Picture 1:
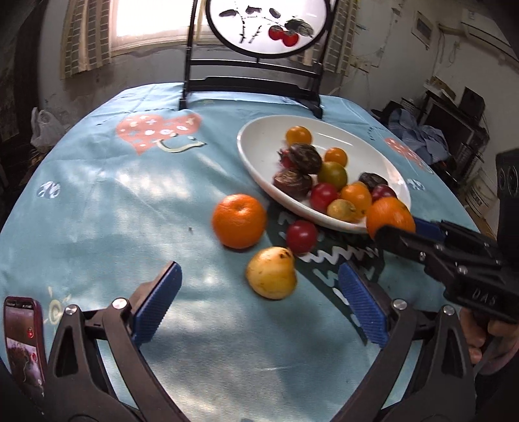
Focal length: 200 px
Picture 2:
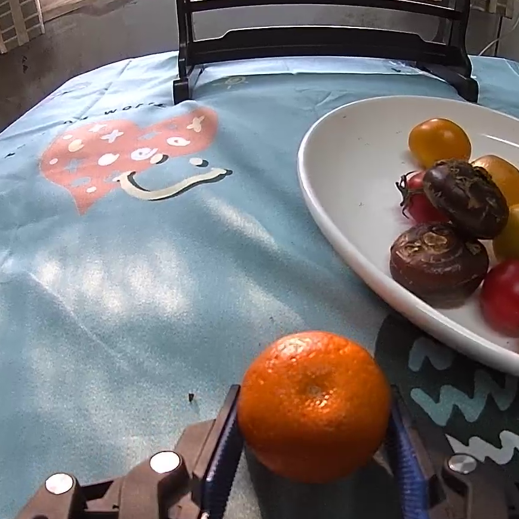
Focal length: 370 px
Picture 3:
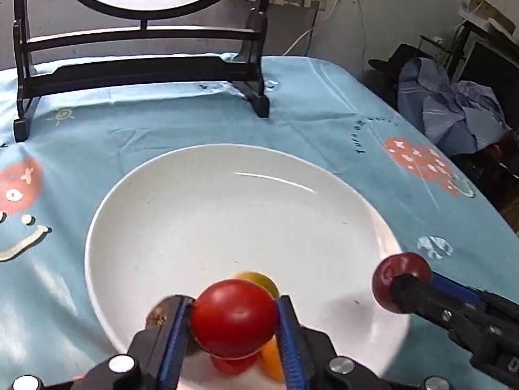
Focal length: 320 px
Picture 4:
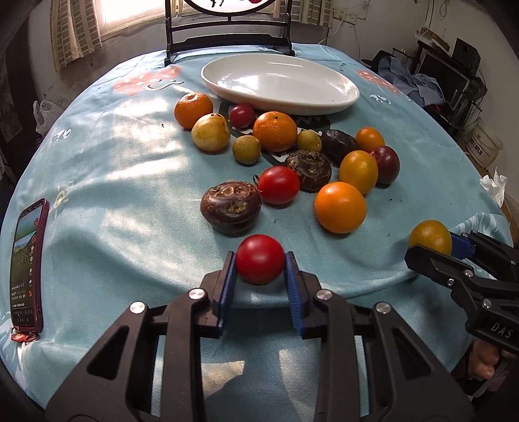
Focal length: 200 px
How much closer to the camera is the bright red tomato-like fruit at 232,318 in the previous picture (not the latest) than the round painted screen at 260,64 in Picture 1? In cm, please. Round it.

30

